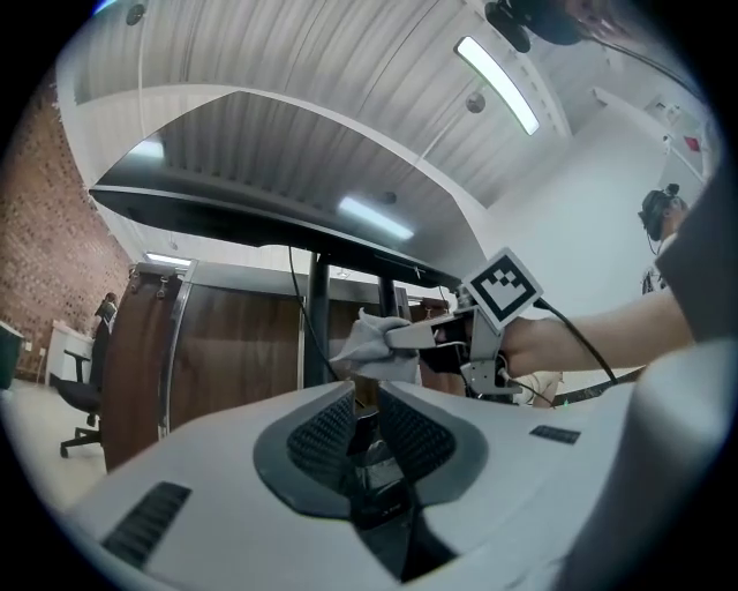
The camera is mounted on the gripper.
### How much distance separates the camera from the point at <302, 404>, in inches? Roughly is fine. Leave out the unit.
3

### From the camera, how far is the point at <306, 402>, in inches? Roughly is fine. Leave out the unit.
3

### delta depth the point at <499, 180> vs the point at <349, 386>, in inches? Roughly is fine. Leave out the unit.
76

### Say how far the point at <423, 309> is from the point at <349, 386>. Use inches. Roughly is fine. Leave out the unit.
27

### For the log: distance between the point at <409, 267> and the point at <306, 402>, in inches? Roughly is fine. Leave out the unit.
15

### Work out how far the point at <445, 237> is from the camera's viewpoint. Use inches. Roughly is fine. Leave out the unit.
23

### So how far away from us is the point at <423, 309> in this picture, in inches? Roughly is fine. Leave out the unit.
29

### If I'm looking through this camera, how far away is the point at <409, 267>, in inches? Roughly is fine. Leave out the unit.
16

